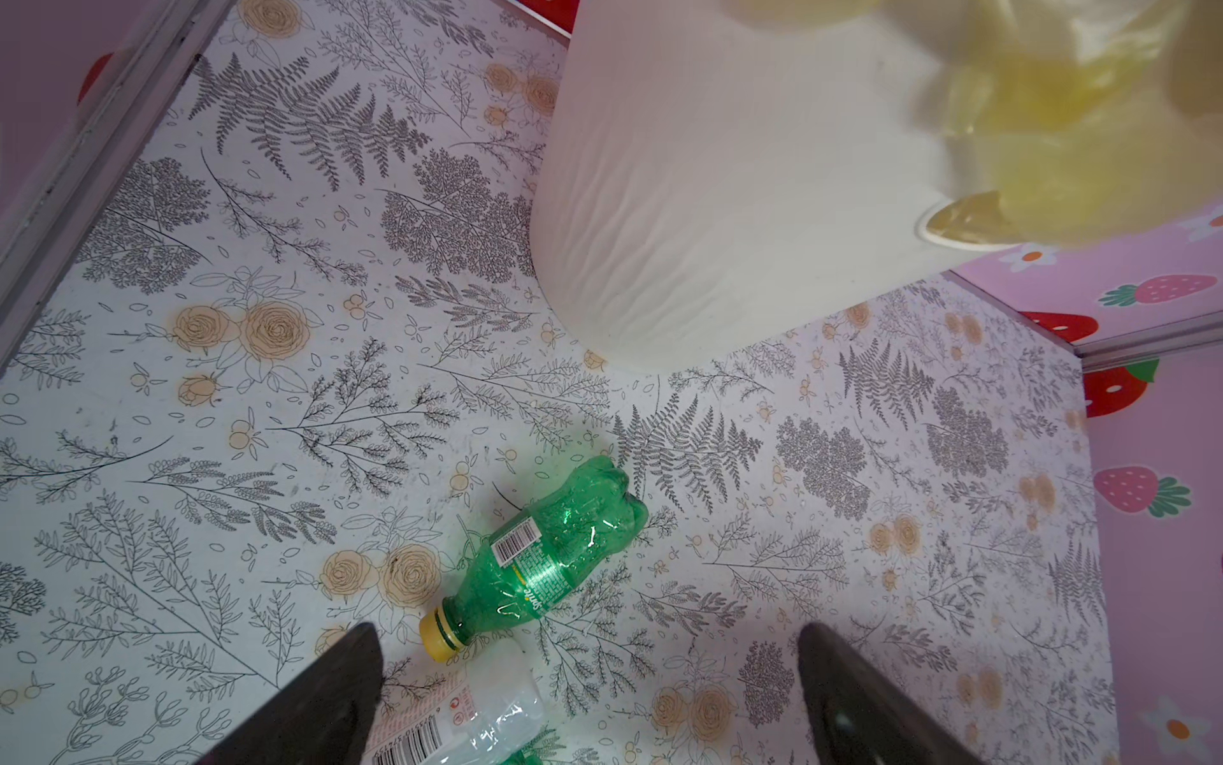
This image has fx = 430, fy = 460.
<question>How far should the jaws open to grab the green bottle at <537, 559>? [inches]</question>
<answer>2.3in</answer>
